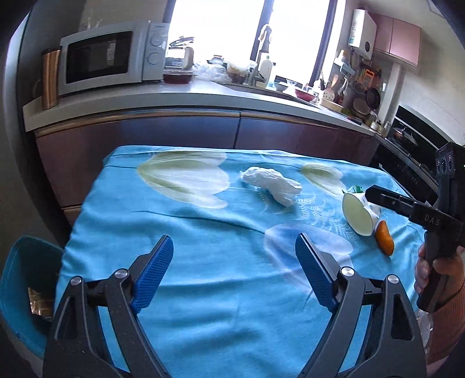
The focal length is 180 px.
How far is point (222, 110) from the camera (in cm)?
54.2
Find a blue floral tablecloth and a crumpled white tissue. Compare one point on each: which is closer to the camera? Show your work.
Blue floral tablecloth: pixel (203, 227), depth ≈ 21.1 cm
Crumpled white tissue: pixel (272, 185), depth ≈ 27.7 cm
Compare the depths: 21.1 < 27.7
Answer: blue floral tablecloth
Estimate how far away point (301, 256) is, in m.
0.10
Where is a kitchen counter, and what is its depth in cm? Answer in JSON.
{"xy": [186, 100], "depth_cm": 46.6}
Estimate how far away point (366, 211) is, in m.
0.24
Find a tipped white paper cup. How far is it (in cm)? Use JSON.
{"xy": [359, 214], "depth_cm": 24.9}
